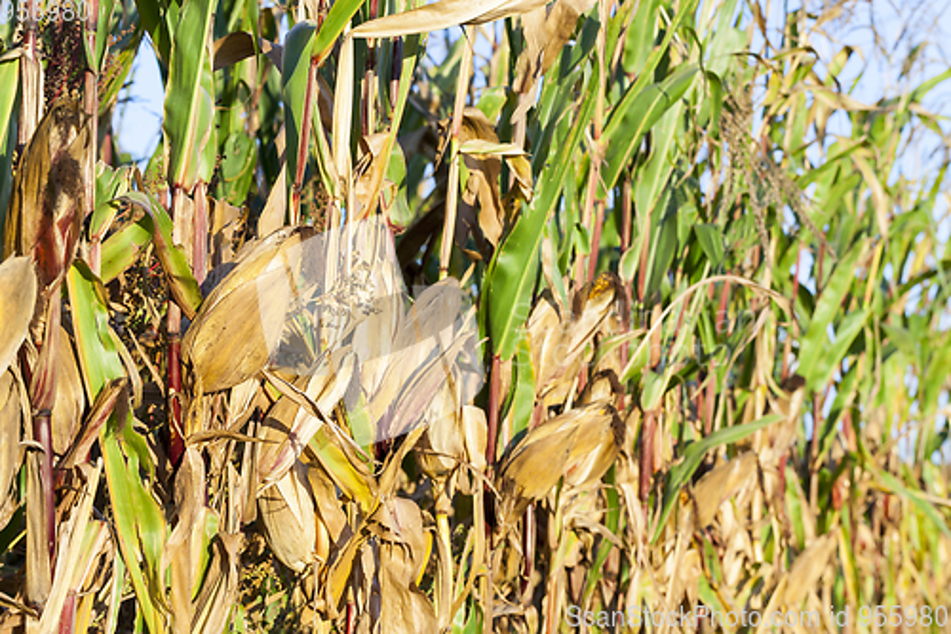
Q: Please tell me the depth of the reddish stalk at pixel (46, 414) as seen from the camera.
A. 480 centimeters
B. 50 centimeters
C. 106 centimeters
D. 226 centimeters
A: C
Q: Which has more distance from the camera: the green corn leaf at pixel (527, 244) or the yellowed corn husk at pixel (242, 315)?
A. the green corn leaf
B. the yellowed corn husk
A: A
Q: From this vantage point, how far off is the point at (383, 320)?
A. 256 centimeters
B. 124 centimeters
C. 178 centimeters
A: B
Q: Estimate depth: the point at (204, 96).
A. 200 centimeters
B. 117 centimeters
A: B
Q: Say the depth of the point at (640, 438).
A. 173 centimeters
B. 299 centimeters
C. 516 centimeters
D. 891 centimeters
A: A
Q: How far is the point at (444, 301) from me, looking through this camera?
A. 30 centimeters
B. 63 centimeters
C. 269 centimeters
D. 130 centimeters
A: D
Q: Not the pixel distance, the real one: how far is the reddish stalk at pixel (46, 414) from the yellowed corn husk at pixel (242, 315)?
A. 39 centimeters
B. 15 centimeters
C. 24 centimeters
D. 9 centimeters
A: C
